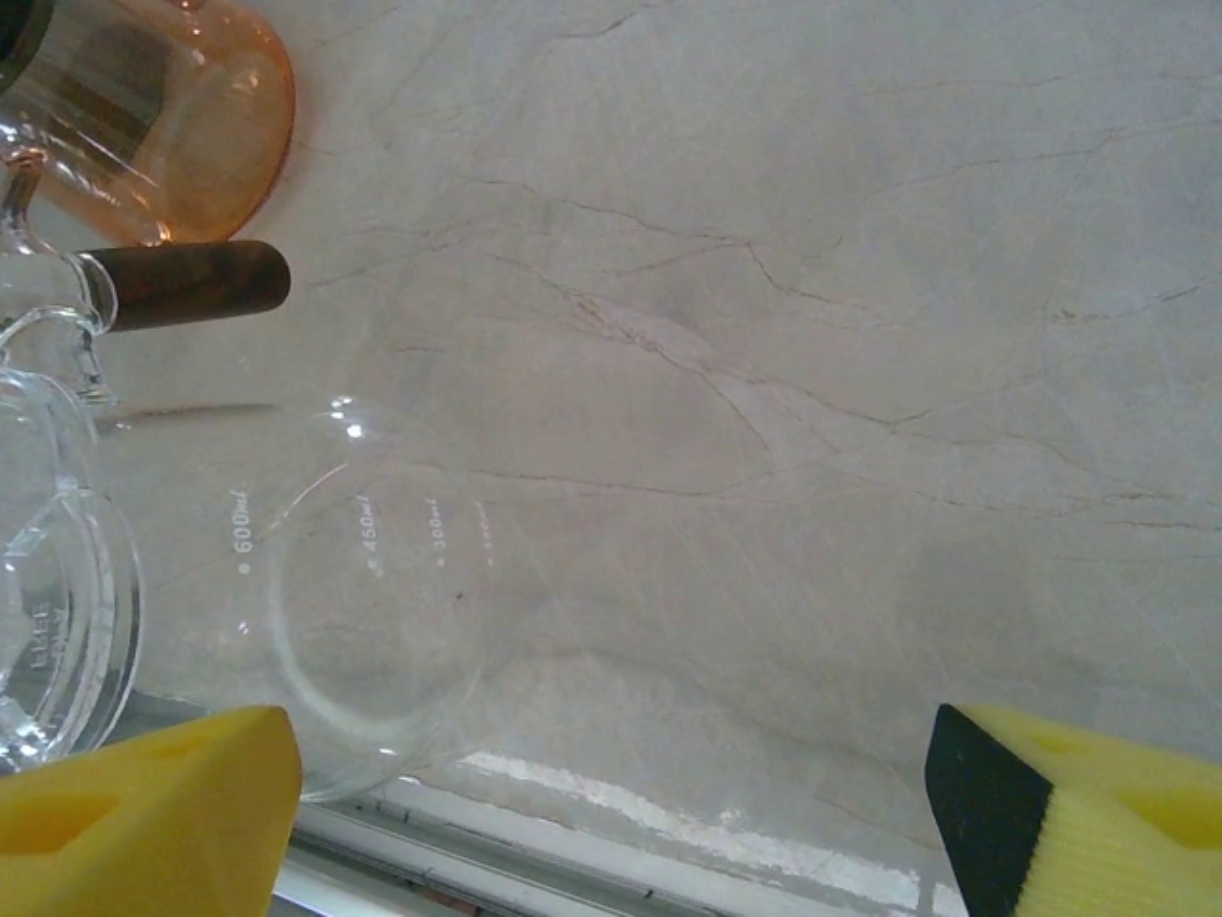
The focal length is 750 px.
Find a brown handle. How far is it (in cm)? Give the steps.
Position in the image: (167, 285)
Opposite edges: (185, 245), (193, 321)
Size in pixels = √((193 - 185)² + (321 - 245)²) = 76 px
Actual size ≈ 2.1 cm
Depth = focal length × actual size / size in pixels = 750 × 2.1 / 76 = 20.7 cm
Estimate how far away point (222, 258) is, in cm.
21.1
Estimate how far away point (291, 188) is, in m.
0.28
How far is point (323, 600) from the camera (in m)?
0.24
